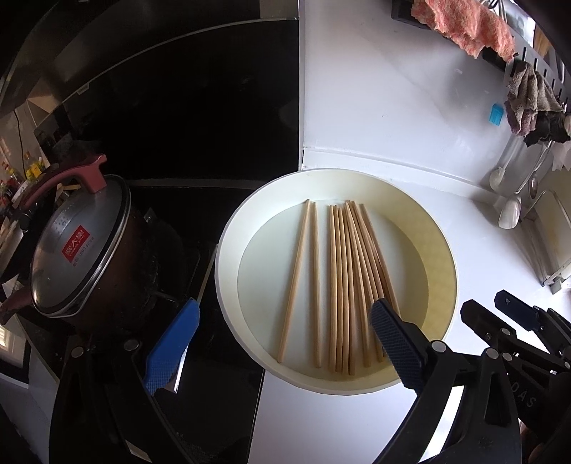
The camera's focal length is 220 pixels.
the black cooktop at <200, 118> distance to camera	0.29 meters
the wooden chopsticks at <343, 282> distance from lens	0.26 meters
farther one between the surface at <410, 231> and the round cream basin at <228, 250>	The surface at <410, 231>
